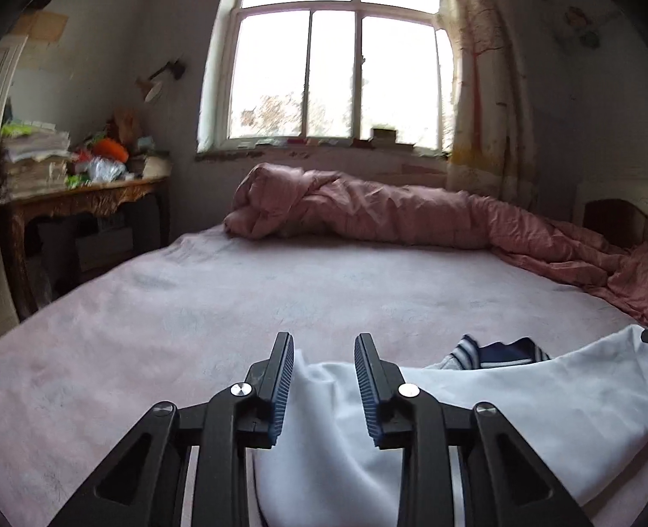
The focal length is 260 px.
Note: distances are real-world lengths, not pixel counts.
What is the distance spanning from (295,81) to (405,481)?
5.059 ft

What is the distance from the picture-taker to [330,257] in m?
0.679

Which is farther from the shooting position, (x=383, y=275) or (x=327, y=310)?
(x=383, y=275)

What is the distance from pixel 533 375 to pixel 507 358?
0.315ft

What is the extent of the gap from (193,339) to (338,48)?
154.3 centimetres

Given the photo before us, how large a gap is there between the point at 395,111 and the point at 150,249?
1490 millimetres

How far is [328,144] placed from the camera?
113.1cm

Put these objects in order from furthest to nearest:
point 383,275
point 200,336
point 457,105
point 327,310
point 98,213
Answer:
point 457,105 → point 98,213 → point 383,275 → point 327,310 → point 200,336

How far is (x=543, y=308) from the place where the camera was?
432 mm

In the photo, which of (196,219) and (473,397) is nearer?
(473,397)

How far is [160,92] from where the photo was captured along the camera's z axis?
1.027m

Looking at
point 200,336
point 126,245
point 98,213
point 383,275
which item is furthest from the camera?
point 126,245

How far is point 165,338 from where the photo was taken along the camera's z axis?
288 mm

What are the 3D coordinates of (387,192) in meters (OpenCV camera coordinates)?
(0.223, -0.250, 0.888)

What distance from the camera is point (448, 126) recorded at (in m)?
1.096

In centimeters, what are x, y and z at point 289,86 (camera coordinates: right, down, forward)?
(-18.2, -95.7, 118.4)

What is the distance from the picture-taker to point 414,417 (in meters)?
0.063

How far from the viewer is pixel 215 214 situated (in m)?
1.208

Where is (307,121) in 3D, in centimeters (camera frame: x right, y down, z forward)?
(-8.6, -73.9, 123.3)

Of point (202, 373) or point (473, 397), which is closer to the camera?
point (473, 397)

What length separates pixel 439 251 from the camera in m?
0.816

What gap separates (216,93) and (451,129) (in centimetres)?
125.6

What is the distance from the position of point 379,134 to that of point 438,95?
481mm
